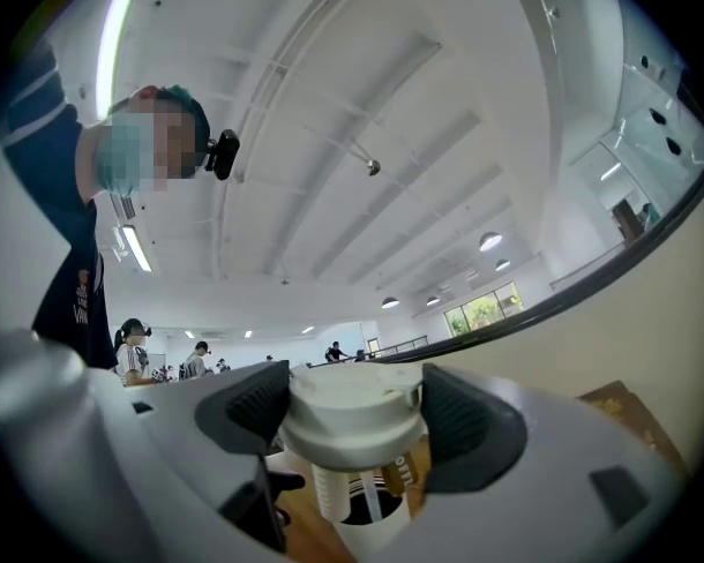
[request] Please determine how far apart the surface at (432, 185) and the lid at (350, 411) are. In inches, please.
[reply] ~154.8 in
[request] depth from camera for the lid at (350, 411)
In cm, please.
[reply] ~6.1 cm
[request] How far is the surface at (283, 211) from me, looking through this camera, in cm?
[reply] ~294.8 cm
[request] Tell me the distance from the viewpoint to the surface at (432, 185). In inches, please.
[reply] ~119.8 in
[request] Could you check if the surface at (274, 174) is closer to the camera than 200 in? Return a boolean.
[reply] True
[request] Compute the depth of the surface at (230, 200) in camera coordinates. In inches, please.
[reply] ~84.1 in
